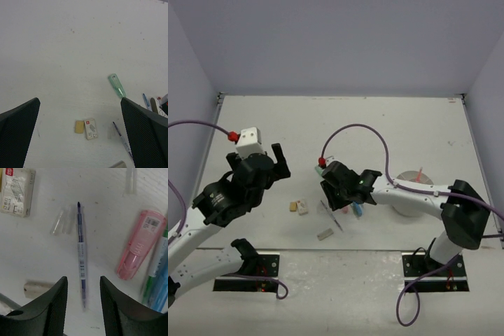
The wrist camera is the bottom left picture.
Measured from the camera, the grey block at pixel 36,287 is 23.2 cm away.
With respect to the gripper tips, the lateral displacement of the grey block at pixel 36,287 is 6.5 cm to the left.
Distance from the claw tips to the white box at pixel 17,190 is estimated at 12.0 cm.
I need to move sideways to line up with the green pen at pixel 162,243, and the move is 8.6 cm to the right.
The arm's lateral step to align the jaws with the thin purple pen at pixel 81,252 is 0.4 cm to the left.
